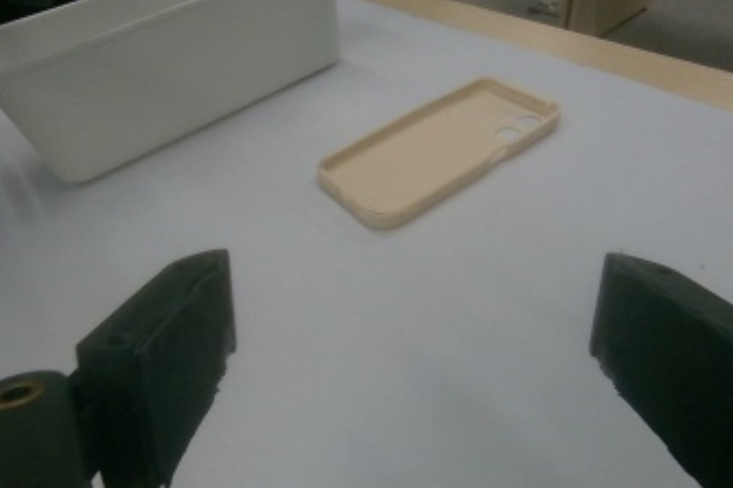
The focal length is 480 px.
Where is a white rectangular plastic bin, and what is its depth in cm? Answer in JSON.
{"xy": [112, 73], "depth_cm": 32.4}
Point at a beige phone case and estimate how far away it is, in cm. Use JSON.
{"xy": [412, 160], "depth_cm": 32.9}
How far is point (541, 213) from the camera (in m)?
0.282
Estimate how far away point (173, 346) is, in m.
0.071
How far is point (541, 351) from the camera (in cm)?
22.0
